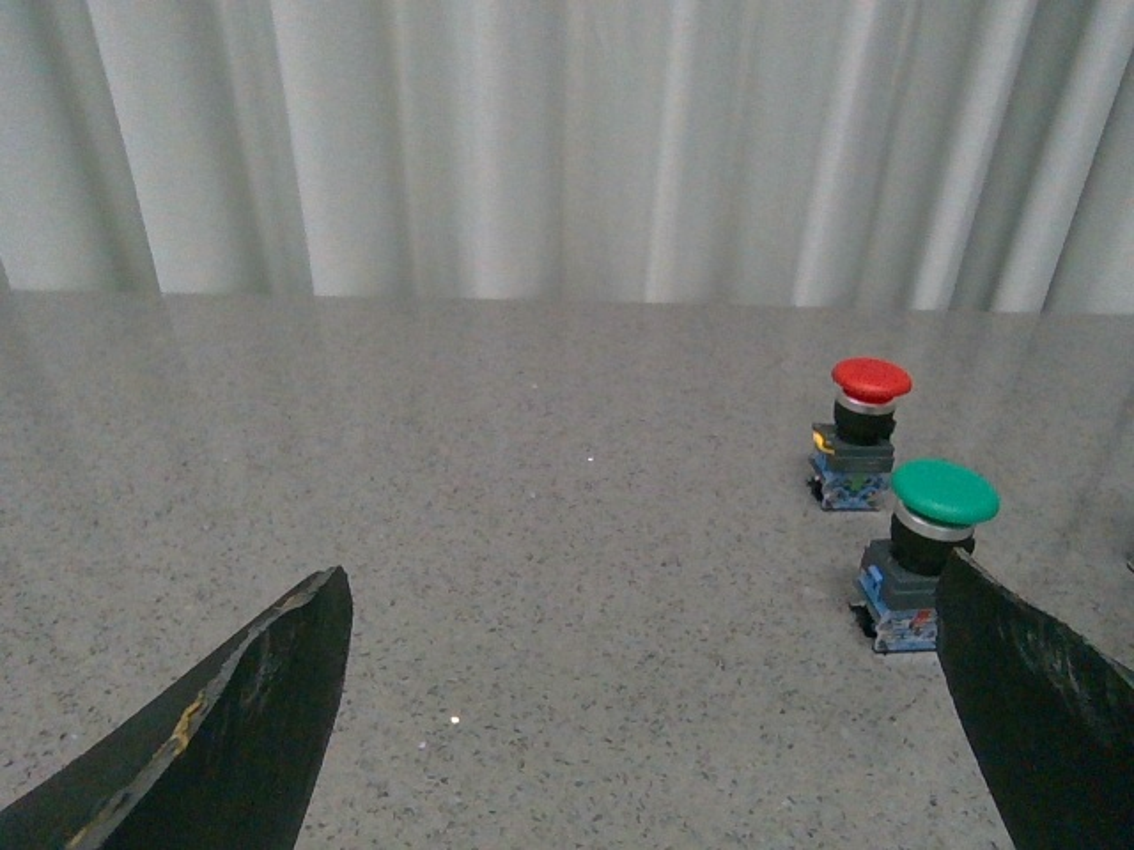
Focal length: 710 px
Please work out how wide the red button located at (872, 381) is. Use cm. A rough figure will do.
~4 cm
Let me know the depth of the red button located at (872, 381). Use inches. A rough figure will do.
~14 in
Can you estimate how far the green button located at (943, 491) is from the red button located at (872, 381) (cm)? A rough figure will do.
~9 cm
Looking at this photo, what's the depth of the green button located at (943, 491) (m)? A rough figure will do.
~0.26 m
